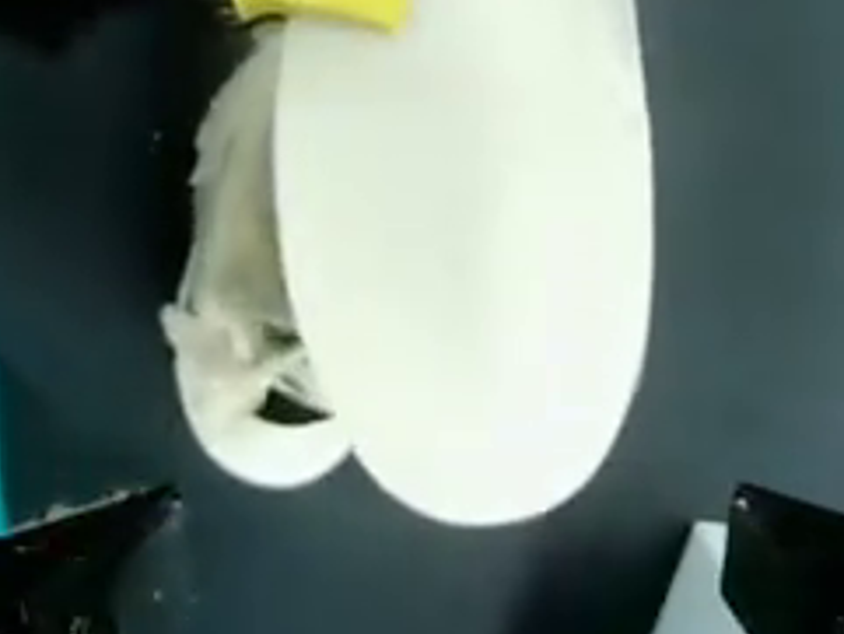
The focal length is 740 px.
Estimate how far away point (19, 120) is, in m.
0.32
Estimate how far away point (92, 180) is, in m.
0.33
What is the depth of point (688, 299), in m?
0.33
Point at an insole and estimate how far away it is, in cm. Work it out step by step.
Pixel: (488, 54)
Endpoints: (276, 68), (640, 46)
Size in pixels = sqrt((640 - 276)^2 + (68 - 46)^2) = 365 px
True size: about 7.9 cm
Distance = focal length * true size / size in pixels = 740 * 7.9 / 365 = 16.0 cm
